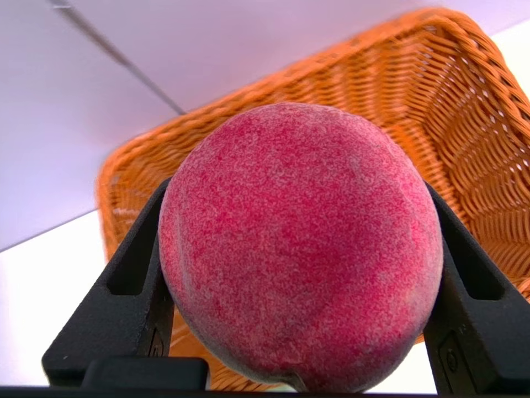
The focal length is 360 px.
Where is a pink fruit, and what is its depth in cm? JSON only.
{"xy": [301, 241], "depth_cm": 7.0}
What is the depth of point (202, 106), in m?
0.27
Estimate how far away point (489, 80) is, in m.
0.22
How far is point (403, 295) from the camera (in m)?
0.07
